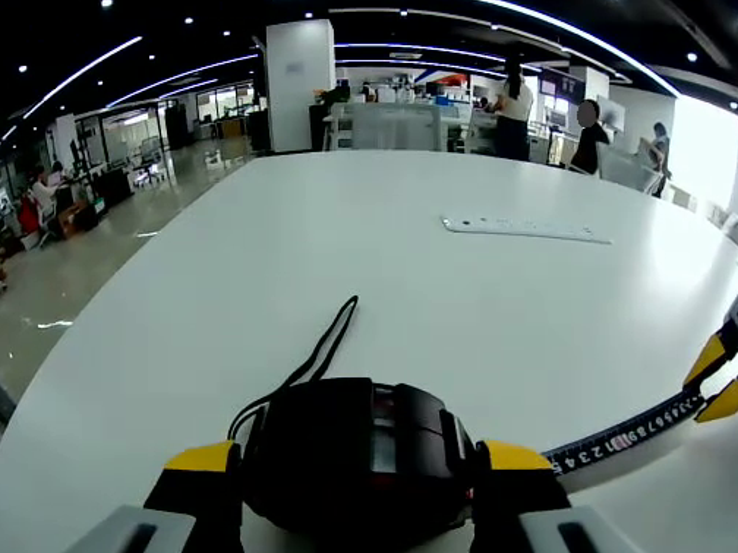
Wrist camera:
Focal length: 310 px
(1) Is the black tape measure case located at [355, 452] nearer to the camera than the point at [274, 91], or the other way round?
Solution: The black tape measure case located at [355, 452]
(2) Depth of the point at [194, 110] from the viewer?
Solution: Approx. 504.7 cm
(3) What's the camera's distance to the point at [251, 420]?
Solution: Approx. 16.2 cm
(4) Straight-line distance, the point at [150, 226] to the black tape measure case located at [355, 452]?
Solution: Approx. 346.0 cm
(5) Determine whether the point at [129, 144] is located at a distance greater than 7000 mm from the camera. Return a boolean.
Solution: False
